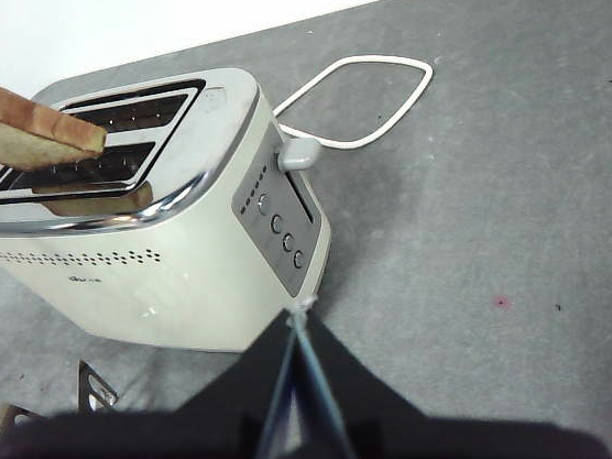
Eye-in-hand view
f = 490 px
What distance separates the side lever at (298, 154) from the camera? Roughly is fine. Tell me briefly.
The depth of the side lever at (298, 154) is 13in.
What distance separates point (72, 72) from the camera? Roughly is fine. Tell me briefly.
The depth of point (72, 72) is 40in.
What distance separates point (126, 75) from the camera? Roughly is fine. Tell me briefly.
The depth of point (126, 75) is 36in.
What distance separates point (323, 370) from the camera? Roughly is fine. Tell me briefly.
The depth of point (323, 370) is 4in.
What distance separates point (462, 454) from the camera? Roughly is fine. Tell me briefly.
The depth of point (462, 454) is 2in.
